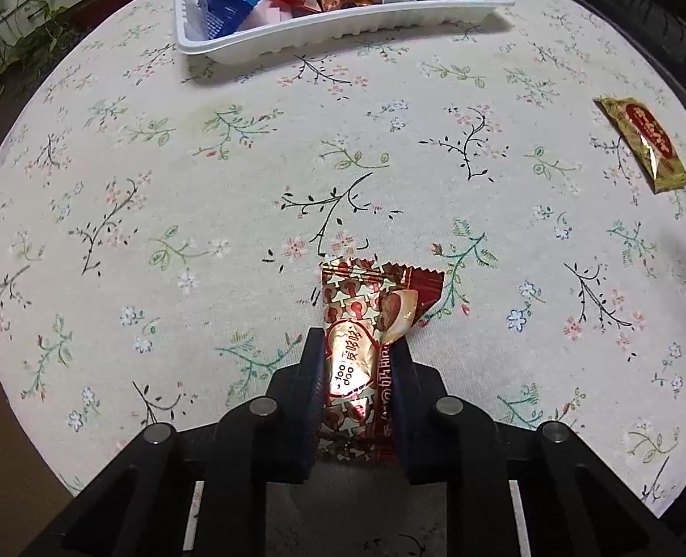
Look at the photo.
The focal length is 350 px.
* **foreground pick, pixel (645, 224) vs pixel (352, 545):** pixel (352, 545)
* **d(pixel (645, 224), pixel (75, 284)) (centimetres):** 35.9
* **pixel (167, 234) depth estimate (centimetres):** 16.5
* **depth to pixel (534, 285) (centimetres):** 15.7
* **pixel (75, 284) camera range (centimetres):** 15.4
